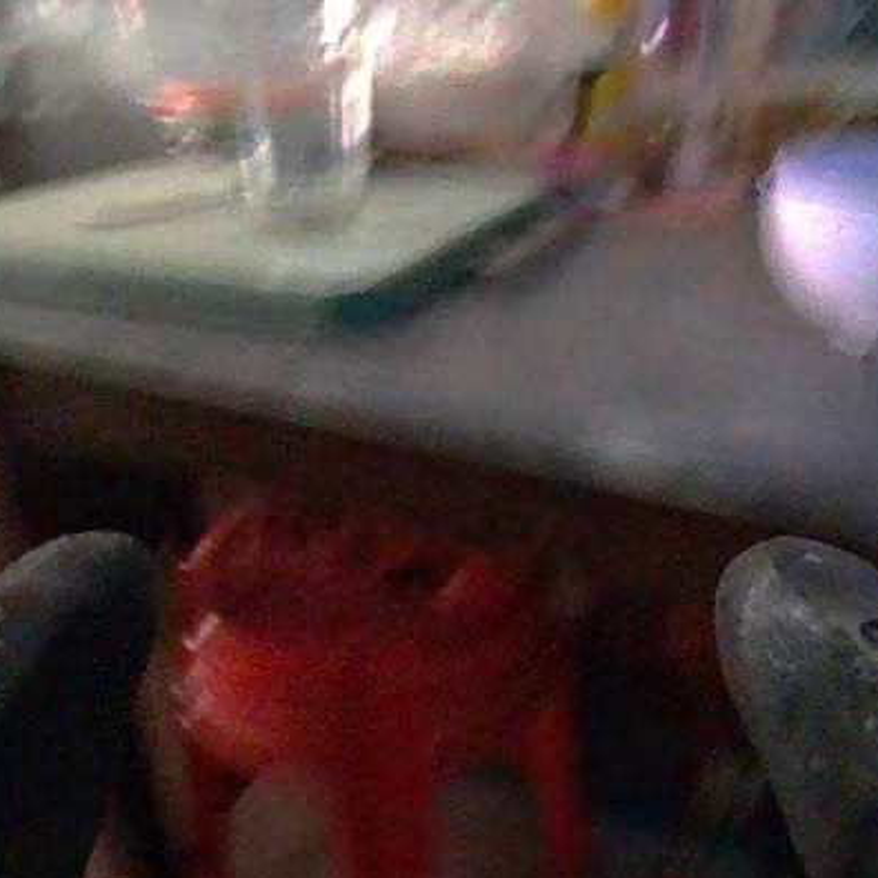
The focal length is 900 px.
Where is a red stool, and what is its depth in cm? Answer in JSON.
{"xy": [374, 661], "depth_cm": 63.2}
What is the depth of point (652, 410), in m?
0.347
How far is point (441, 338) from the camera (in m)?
0.427
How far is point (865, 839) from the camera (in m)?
0.073
